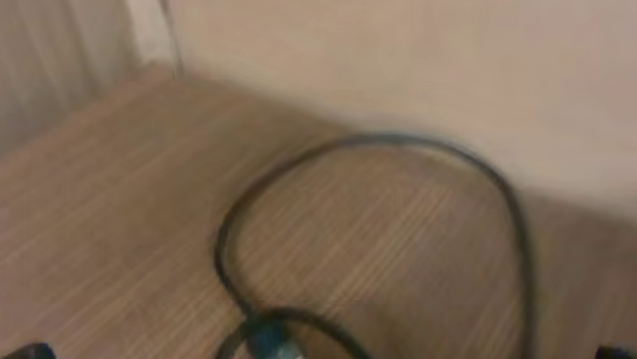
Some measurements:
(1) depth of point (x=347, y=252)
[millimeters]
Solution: 213 millimeters
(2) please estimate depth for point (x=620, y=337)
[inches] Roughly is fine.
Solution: 7 inches
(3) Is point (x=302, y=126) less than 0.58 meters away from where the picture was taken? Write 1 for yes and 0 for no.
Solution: 1
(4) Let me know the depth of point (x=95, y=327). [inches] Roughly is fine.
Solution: 8 inches
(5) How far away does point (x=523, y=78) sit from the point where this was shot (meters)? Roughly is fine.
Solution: 0.20 meters
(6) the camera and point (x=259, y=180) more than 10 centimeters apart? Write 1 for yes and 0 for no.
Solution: 1
